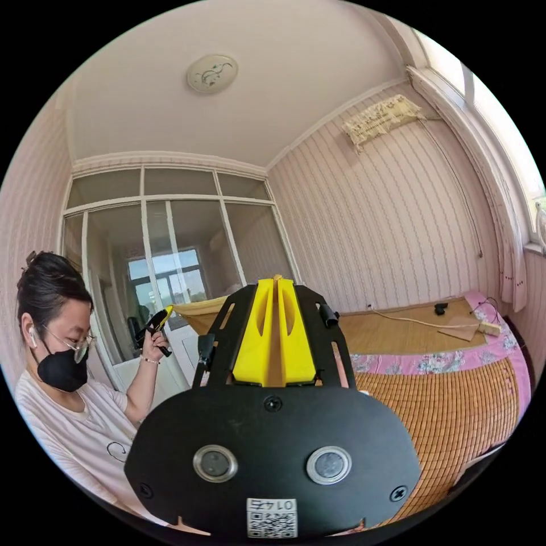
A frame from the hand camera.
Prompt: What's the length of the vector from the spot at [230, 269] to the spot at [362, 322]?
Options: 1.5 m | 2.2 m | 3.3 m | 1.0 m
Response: 1.5 m

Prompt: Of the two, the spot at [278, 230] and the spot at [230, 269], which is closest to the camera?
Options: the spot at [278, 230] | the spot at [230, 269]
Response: the spot at [230, 269]

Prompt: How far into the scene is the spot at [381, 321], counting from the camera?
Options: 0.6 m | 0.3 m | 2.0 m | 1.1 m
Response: 1.1 m

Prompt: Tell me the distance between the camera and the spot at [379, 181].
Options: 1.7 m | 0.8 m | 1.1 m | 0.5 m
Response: 1.1 m

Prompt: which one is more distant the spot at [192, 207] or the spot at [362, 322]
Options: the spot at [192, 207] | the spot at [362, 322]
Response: the spot at [192, 207]

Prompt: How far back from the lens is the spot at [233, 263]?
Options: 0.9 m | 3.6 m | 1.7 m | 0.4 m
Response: 1.7 m

